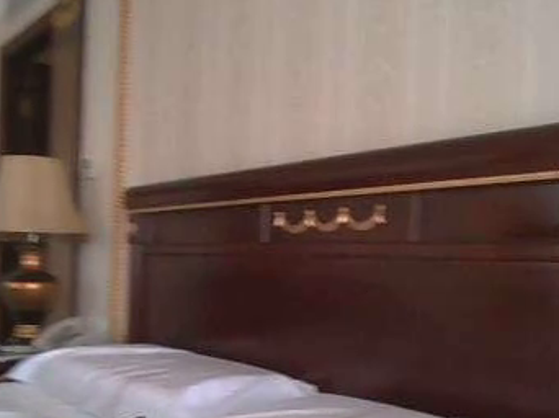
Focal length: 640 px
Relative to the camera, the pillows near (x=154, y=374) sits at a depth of 1.45m.
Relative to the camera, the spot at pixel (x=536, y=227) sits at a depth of 1.09m.
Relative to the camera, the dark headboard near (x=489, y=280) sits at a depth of 1.15m.
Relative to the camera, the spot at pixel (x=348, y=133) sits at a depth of 1.50m.
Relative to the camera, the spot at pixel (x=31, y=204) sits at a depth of 2.33m.
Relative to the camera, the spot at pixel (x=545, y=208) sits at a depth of 1.08m.
